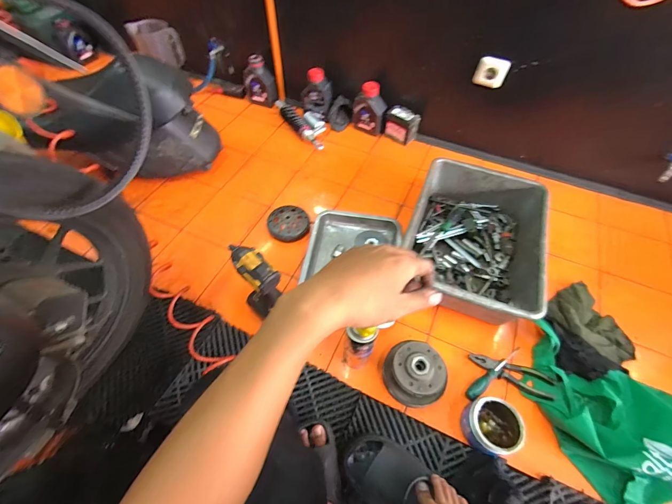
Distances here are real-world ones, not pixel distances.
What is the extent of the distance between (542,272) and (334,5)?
1139 millimetres

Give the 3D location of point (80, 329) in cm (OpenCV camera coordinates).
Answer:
(-41.6, 12.6, 50.7)

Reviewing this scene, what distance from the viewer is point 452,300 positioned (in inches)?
31.12

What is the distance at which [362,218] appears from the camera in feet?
3.207

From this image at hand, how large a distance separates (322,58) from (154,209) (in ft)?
2.923

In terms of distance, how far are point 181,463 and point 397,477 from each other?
0.544 metres

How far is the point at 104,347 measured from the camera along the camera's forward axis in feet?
2.260

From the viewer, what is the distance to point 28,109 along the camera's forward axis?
0.365m

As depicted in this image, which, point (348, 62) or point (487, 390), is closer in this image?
point (487, 390)

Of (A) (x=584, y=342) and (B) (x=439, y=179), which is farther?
(B) (x=439, y=179)

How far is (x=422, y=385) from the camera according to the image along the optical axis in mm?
662

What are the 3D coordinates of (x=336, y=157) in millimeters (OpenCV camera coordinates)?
(1, -365, 1197)

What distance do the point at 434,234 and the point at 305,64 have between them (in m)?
0.928

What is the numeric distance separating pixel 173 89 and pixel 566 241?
130.7 centimetres

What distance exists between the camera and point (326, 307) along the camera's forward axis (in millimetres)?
245

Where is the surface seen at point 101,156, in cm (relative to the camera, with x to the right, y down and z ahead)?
(-71.7, -29.2, 95.3)

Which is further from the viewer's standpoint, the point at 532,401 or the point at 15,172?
the point at 532,401

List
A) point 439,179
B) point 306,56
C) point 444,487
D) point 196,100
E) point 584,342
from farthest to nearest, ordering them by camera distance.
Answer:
1. point 196,100
2. point 306,56
3. point 439,179
4. point 584,342
5. point 444,487

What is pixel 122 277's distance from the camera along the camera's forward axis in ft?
2.239

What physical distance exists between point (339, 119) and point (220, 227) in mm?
650

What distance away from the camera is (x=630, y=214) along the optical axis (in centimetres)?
104.3

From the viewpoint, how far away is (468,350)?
2.588 feet

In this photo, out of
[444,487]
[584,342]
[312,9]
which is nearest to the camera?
[444,487]
